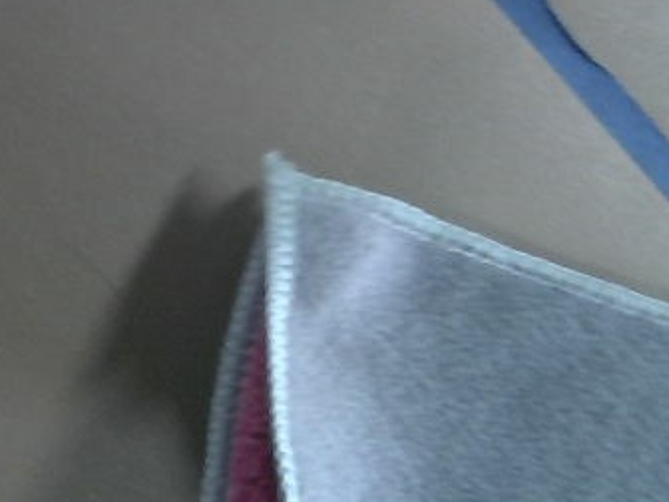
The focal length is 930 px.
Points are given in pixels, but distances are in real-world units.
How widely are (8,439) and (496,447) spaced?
0.11 metres

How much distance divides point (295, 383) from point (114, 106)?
0.07 m

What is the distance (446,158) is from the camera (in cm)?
22.2

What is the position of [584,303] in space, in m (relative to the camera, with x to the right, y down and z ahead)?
(0.059, 0.013, 0.230)

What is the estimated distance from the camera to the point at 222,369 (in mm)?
206

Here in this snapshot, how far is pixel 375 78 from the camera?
8.60 inches

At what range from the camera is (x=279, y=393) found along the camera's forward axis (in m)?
0.20

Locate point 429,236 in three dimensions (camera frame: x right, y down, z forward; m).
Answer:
(0.022, -0.003, 0.218)

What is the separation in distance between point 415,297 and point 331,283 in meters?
0.02

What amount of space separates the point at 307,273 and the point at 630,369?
0.08 meters

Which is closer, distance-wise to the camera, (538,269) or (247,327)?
(247,327)

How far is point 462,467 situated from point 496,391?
0.02 m

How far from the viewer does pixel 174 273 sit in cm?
20.6

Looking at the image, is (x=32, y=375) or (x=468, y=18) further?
(x=468, y=18)

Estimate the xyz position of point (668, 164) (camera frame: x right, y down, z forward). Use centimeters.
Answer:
(8.1, -2.1, 23.8)

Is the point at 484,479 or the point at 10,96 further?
the point at 484,479

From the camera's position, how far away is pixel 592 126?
232 millimetres

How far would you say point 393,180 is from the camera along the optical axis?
219mm

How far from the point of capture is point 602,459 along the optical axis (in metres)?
0.23

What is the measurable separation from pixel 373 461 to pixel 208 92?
0.09 meters

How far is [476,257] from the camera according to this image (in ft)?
0.73
